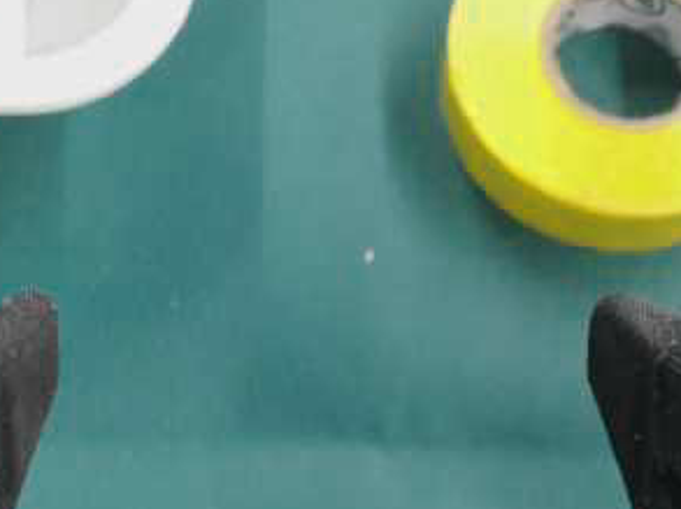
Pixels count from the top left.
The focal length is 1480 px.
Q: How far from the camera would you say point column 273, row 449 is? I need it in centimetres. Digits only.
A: 29.0
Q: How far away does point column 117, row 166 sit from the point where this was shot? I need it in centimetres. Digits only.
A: 31.0
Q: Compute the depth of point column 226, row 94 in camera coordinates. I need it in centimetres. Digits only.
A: 31.7
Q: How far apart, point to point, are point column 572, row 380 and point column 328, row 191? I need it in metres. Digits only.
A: 0.063
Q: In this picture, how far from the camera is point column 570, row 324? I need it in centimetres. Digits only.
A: 30.2
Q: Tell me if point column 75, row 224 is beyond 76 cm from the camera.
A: No
